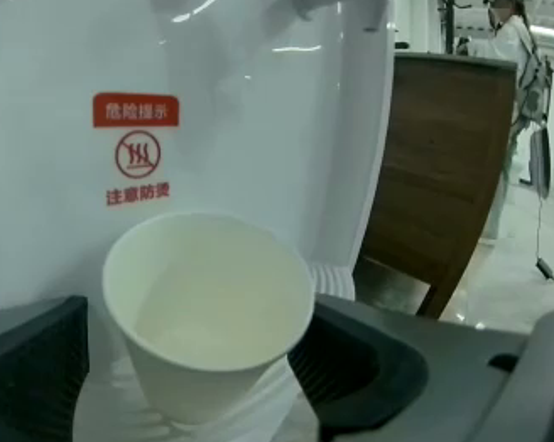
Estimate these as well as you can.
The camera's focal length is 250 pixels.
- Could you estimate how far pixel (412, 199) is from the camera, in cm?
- 69.4cm
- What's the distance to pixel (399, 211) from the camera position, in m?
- 0.722m
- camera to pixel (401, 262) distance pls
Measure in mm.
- 762mm
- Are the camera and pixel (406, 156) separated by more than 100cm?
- No
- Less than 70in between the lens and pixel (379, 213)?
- Yes
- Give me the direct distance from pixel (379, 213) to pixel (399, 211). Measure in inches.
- 2.2in
